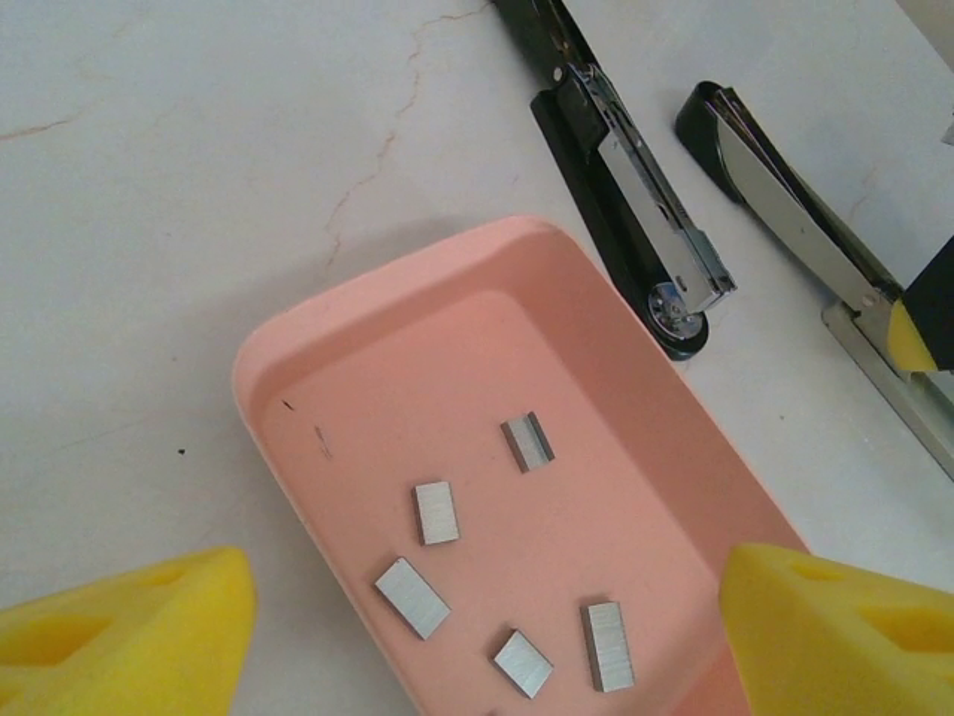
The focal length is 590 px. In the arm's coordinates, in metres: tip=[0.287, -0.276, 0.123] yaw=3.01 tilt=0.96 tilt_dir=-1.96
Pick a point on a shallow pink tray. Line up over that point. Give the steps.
Shallow pink tray: at (334, 351)
Where the gripper would land: (372, 613)
Gap right in the picture ≈ -0.021 m
Gap up in the picture ≈ 0.085 m
Picture right, in the arm's axes = (cos(yaw), sin(yaw)) = (cos(3.01), sin(3.01)) = (-0.991, 0.131)
Picture up, in the arm's axes = (-sin(yaw), cos(yaw)) = (-0.131, -0.991)
Move = gap right × picture right + gap up × picture up = -0.021 × (-0.991, 0.131) + 0.085 × (-0.131, -0.991) = (0.010, -0.087) m
New position = tip + move = (0.287, -0.276) + (0.010, -0.087) = (0.297, -0.363) m
Length of the move = √(0.010² + (-0.087)²) = 0.088 m
Lined up before the move (within 0.02 m)? 0.088 ≥ 0.02, so no
